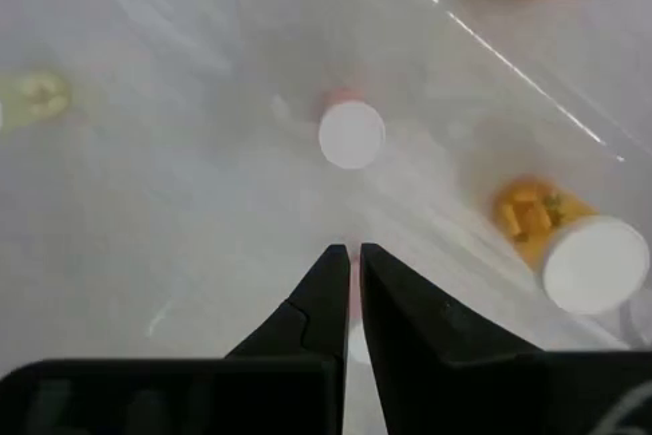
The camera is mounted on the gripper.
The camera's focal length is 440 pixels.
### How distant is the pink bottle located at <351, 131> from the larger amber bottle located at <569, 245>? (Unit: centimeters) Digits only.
9.8

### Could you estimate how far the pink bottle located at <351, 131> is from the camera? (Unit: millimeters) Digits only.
161

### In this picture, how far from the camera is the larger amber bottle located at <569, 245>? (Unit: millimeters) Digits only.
172

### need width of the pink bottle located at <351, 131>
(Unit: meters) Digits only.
0.025

